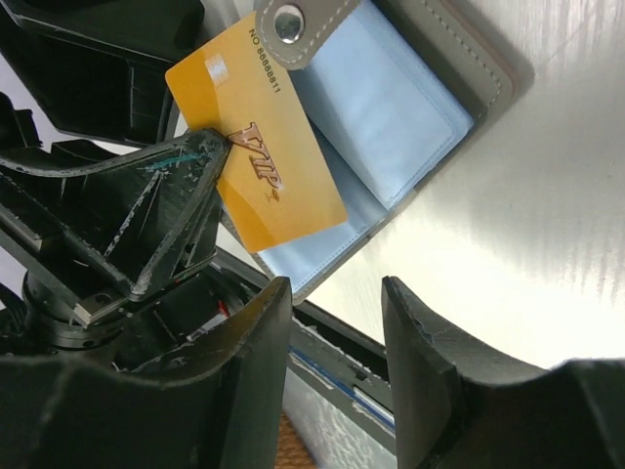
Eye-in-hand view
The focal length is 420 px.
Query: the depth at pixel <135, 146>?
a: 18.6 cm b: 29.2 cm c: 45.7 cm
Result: b: 29.2 cm
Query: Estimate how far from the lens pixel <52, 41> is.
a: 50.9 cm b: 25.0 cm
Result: b: 25.0 cm
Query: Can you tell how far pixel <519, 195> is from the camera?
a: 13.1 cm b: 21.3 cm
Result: a: 13.1 cm
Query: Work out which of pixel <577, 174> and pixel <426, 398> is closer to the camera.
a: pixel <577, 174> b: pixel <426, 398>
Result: b: pixel <426, 398>
